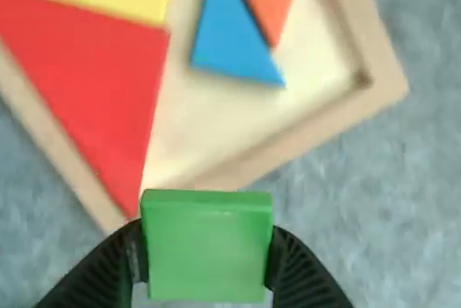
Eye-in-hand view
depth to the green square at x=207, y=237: 11 centimeters
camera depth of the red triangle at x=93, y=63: 13 centimeters
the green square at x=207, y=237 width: 3 centimeters
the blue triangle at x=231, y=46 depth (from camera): 13 centimeters
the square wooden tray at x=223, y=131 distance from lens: 15 centimeters
